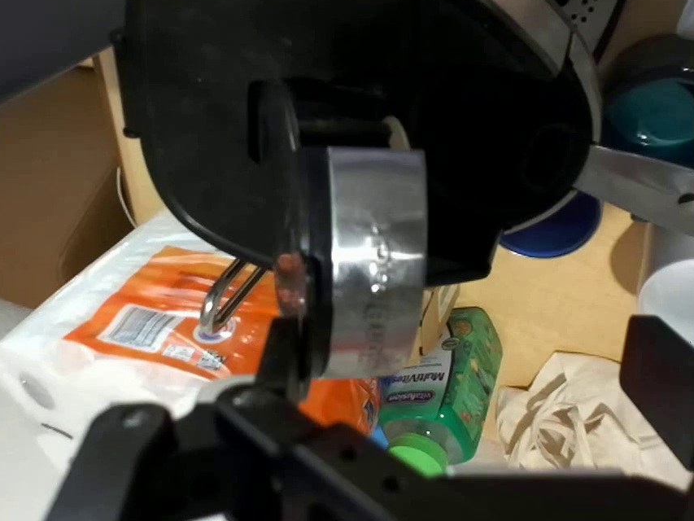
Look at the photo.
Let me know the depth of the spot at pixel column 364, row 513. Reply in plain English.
The spot at pixel column 364, row 513 is at a depth of 0.079 meters.
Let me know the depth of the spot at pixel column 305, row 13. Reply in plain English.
The spot at pixel column 305, row 13 is at a depth of 0.208 meters.
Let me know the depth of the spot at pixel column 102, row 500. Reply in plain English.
The spot at pixel column 102, row 500 is at a depth of 0.087 meters.
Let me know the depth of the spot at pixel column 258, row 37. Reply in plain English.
The spot at pixel column 258, row 37 is at a depth of 0.219 meters.
